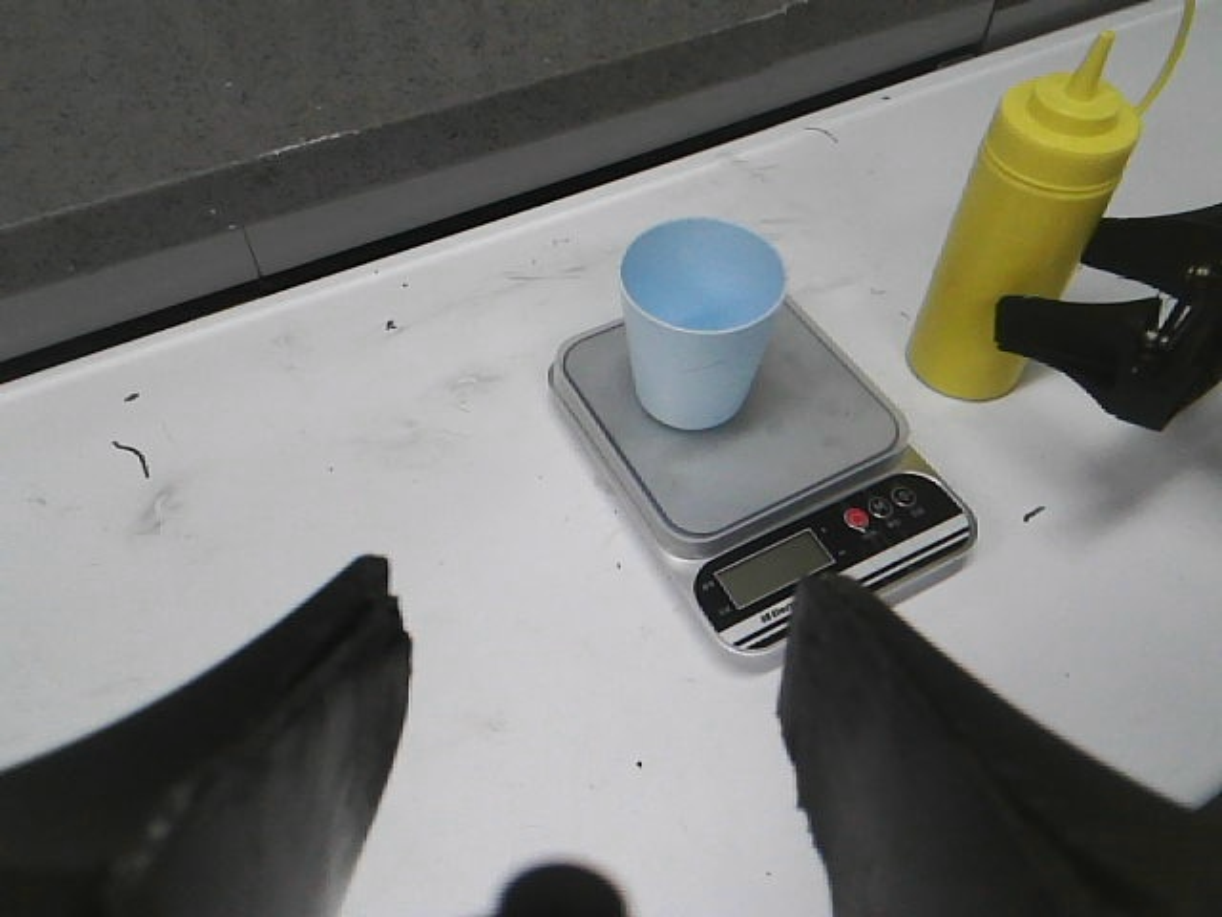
[request] Can you estimate how wide the cup at (701, 281) actually is?
[reply] 6.4 cm
[request] What's the 3D distance the bottle at (1062, 134) to the cup at (701, 281)?
[reply] 16.8 cm
[request] Need depth of the bottle at (1062, 134) from the camera.
[reply] 40.9 cm
[request] How long is the cup at (701, 281) in actual size?
[reply] 10.0 cm
